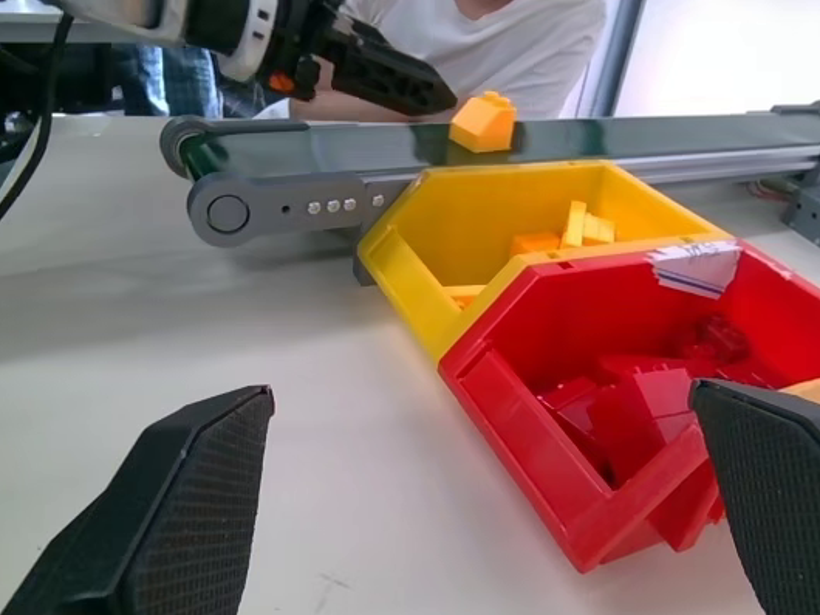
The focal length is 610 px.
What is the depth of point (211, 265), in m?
0.399
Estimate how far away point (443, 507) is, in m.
0.260
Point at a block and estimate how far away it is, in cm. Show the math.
Location: (483, 126)
Edge pixels: (455, 117), (514, 127)
Size in the image = sqrt((514 - 455)^2 + (127 - 117)^2) = 60 px
True size: about 4.3 cm
Distance = focal length * true size / size in the image = 610 * 4.3 / 60 = 43.7 cm
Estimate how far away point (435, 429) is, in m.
0.297
